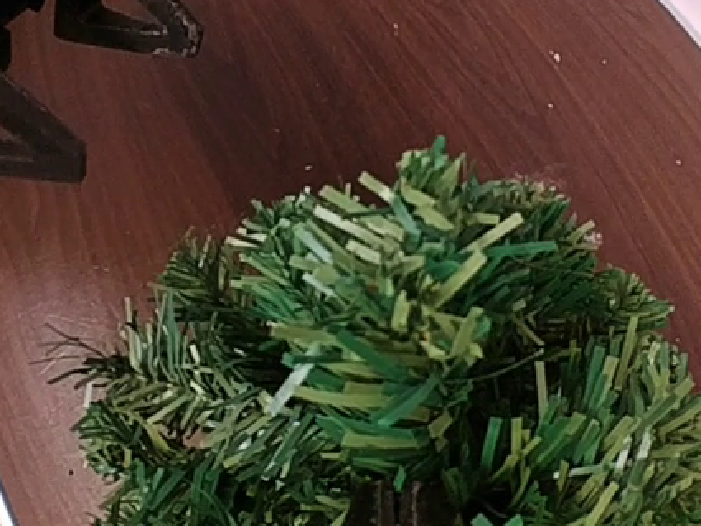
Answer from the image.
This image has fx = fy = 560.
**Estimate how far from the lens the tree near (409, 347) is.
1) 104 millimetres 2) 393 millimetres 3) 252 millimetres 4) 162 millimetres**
1

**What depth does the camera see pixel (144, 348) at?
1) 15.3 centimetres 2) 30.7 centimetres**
1

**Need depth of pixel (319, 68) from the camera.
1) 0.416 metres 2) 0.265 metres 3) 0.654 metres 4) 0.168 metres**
1

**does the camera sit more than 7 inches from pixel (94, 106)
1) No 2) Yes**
2

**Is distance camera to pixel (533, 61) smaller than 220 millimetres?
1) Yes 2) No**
2

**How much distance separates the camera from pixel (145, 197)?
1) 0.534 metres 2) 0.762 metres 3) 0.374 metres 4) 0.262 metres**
3

